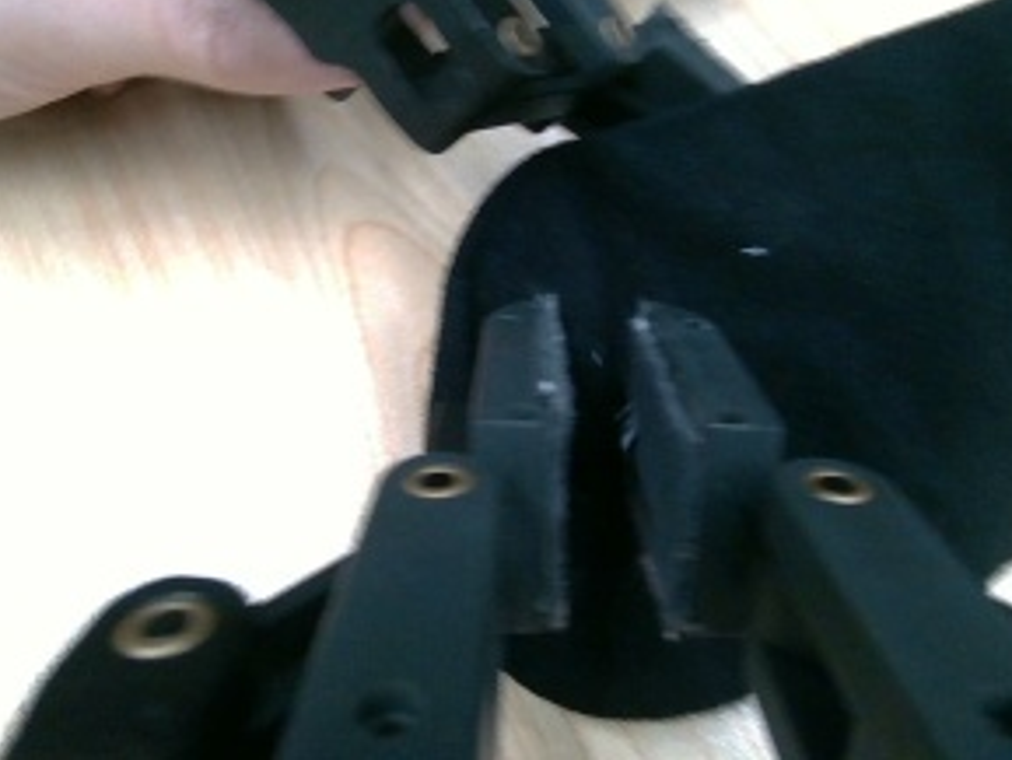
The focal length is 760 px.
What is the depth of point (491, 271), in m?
0.10
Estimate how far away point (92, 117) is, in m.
0.16
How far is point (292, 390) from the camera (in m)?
0.13
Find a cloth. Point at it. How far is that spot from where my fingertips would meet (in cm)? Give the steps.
Where the fingertips would meet: pixel (591, 383), depth ≈ 11.2 cm
Cloth: pixel (957, 222), depth ≈ 12.1 cm
Forward = object depth - fingertip depth = 12.1 - 11.2 = 0.9 cm
Right of the fingertips ≈ 5.9 cm
Down from the fingertips ≈ -2.5 cm
Straight-line distance = sqrt(forward^2 + right^2 + down^2) = sqrt(0.9^2 + 5.9^2 + (-2.5)^2) = 6.5 cm
